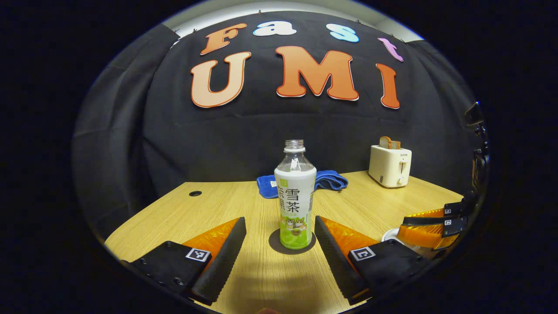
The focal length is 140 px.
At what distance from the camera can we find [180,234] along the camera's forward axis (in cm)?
21.3

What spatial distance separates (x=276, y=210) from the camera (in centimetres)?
35.3

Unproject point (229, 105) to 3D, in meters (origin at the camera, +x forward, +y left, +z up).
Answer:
(0.492, 0.197, 0.243)

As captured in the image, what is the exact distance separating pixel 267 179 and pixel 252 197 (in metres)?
0.121

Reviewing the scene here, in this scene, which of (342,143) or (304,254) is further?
(342,143)

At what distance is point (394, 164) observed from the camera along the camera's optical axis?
36.5cm

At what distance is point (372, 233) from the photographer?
20.2cm

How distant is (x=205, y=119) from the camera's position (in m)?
0.502

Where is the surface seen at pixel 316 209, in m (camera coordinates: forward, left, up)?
(0.341, -0.102, -0.155)

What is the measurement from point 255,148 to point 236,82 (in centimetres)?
32.6

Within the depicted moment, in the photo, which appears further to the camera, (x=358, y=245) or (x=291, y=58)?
(x=291, y=58)

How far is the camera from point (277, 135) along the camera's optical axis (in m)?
0.536

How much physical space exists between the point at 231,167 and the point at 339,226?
52.2cm

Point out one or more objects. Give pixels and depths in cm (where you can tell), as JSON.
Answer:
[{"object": "counter", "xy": [218, 205], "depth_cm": 38.0}, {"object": "water bottle", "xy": [295, 200]}]

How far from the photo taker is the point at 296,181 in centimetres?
16.3

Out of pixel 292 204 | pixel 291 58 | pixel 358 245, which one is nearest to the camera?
pixel 358 245

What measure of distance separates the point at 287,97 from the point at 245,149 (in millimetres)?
287

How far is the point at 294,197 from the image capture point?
17.1cm
